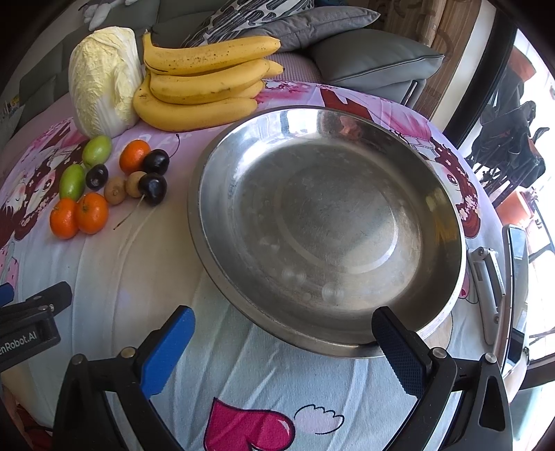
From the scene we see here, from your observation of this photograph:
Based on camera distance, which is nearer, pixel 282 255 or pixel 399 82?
pixel 282 255

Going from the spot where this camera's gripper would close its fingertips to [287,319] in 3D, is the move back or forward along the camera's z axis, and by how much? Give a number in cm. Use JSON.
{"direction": "back", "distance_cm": 1.8}

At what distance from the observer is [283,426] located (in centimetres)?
8.8

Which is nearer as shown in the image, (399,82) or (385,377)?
(385,377)

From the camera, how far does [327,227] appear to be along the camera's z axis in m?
0.161

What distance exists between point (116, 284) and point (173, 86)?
0.693 feet

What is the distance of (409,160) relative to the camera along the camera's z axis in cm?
18.4

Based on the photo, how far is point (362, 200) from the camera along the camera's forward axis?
179 mm

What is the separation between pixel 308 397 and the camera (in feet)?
0.324

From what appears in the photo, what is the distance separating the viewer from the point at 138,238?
138 mm

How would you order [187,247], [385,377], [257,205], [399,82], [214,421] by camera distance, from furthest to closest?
[399,82] > [257,205] > [187,247] > [385,377] > [214,421]

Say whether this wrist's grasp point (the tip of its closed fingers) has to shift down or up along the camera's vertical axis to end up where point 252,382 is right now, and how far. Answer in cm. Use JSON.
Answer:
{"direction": "down", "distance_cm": 4.1}

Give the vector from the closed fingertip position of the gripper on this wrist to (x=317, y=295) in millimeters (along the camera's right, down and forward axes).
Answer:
(22, -3, 6)

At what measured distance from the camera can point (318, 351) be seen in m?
0.091

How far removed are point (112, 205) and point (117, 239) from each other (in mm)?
43

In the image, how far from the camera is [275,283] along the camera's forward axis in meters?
0.135

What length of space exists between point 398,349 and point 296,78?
47.5cm

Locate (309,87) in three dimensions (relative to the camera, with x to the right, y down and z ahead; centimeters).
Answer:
(5.0, -28.1, 30.4)

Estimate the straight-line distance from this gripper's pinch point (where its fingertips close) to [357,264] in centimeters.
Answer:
6.2

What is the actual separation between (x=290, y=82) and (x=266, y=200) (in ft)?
0.985

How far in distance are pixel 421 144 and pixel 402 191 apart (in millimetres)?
145

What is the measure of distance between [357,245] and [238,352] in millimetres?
114

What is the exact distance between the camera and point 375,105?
11.77 inches

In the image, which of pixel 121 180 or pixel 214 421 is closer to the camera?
pixel 214 421

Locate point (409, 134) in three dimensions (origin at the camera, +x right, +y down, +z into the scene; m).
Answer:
(0.203, -0.174, 0.259)

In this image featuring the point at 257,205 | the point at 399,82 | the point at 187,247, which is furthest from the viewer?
the point at 399,82

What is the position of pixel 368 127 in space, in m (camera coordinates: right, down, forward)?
(0.095, -0.127, 0.193)
